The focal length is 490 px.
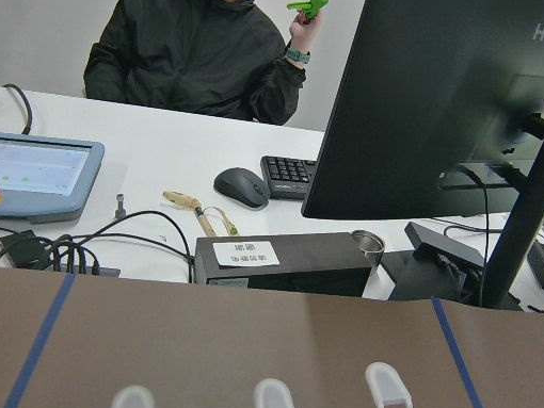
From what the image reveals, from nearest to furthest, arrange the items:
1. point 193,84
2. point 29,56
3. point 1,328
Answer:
point 1,328, point 193,84, point 29,56

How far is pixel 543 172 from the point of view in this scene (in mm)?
578

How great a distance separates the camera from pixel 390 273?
767mm

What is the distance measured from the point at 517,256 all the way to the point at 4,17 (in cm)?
229.2

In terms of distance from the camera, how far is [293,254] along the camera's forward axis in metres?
0.664

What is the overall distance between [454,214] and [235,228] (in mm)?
335

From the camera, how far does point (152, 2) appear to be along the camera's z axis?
55.18 inches

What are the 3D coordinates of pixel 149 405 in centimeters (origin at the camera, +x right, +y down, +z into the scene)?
(-5.6, 9.2, 23.2)

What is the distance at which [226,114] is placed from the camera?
140.9cm

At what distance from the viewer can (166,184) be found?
0.877 metres

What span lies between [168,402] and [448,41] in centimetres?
44.2

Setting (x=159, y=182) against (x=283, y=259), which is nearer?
(x=283, y=259)

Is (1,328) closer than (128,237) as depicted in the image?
Yes

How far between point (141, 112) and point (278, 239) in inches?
22.77

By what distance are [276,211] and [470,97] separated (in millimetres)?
400

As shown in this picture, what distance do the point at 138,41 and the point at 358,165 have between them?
3.367 ft

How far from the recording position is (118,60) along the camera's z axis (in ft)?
4.726

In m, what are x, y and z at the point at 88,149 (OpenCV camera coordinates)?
(-0.321, -0.096, 0.869)

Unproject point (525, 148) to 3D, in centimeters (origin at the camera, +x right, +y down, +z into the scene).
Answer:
(33.9, -7.4, 64.8)

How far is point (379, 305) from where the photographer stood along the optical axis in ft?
1.802

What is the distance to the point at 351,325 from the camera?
1.703 feet

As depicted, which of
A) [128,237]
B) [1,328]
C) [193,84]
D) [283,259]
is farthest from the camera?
[193,84]
